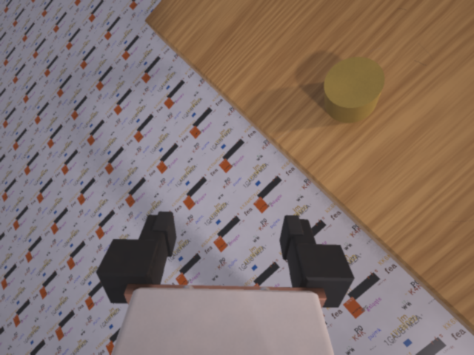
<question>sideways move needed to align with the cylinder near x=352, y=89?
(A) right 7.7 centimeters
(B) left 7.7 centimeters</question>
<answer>A</answer>
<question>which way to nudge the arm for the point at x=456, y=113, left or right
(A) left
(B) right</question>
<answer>B</answer>
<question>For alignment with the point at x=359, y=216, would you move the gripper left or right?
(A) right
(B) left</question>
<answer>A</answer>
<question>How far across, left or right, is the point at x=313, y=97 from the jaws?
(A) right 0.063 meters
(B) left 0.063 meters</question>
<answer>A</answer>
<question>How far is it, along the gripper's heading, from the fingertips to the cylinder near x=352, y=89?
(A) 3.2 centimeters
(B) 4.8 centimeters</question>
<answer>B</answer>
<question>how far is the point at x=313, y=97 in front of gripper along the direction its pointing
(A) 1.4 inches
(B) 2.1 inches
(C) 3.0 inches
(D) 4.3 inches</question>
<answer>C</answer>
